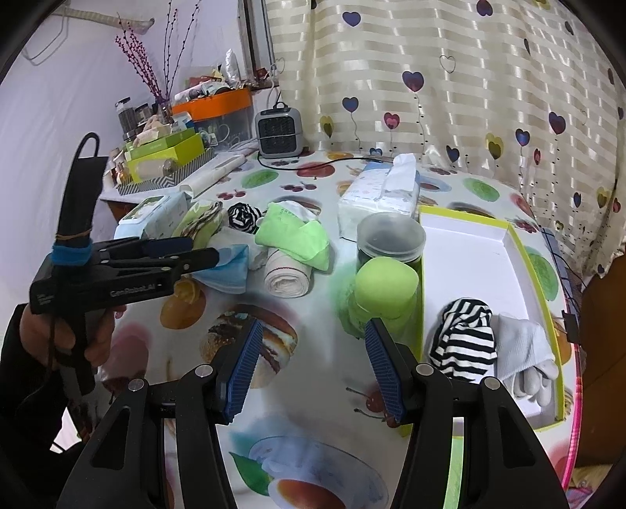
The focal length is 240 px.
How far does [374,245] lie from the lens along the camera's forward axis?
21.1 cm

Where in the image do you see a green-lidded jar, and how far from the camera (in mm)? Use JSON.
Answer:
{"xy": [385, 289], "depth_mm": 173}

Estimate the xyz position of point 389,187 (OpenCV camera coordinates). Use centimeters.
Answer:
(8.5, -8.3, 24.7)

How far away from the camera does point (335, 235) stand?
1.059 ft

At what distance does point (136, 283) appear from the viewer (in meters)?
0.130

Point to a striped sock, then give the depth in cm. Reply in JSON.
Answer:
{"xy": [465, 340], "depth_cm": 15.4}

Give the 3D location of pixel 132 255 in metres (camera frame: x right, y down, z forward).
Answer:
(-0.181, -0.007, 0.195)

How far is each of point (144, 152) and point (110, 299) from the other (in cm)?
72.8

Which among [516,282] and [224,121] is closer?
[516,282]

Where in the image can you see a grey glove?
(524, 352)

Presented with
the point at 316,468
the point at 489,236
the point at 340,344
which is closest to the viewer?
the point at 316,468

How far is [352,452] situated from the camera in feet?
0.447

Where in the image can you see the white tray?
(520, 250)

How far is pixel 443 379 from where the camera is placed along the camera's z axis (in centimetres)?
6.8

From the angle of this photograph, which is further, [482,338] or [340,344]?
[340,344]

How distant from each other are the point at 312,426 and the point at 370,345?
10.2cm

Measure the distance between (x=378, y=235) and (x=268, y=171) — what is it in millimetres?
396

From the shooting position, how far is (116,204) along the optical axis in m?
0.848

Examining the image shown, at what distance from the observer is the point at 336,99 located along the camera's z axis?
0.569 metres

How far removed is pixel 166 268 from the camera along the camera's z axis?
149 mm

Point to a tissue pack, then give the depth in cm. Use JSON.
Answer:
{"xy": [383, 195], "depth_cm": 25.4}

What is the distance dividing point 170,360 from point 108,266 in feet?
0.406

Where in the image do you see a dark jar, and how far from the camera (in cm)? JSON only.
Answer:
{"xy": [391, 242], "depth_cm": 21.2}
